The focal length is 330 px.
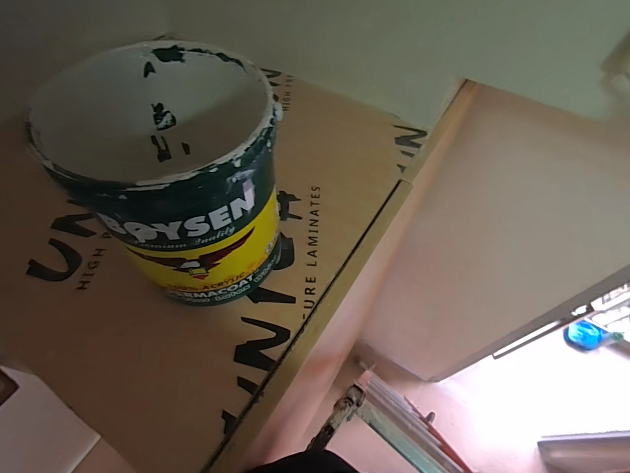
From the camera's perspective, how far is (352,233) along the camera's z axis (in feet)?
1.409

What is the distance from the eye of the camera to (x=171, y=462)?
1.224ft

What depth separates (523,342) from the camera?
2149 millimetres

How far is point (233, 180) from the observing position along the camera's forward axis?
0.738ft

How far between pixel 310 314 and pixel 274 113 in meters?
0.216

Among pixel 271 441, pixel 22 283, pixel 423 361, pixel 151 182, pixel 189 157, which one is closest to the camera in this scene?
pixel 151 182

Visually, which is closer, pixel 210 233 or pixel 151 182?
pixel 151 182

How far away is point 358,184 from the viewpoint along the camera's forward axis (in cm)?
47.7

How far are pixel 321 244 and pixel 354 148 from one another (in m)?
0.188

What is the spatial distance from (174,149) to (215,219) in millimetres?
180

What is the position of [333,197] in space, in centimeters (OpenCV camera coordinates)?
(2.7, -5.6, 46.2)

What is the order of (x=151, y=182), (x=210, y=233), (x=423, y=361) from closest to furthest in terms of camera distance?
(x=151, y=182) < (x=210, y=233) < (x=423, y=361)

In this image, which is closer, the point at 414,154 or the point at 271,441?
the point at 271,441

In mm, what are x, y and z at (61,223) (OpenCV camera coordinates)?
(-322, -17, 414)

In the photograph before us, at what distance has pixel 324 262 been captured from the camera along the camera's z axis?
40.3 cm

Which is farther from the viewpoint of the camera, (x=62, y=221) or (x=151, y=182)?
(x=62, y=221)

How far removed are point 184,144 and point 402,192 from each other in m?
0.298

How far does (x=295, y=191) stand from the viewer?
1.526 feet

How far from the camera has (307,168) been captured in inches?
19.43

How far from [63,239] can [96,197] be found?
262 millimetres

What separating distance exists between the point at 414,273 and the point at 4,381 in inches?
71.02

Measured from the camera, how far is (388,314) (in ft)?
7.645

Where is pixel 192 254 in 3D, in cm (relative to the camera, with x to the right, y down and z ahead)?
(-10.2, 1.5, 27.3)
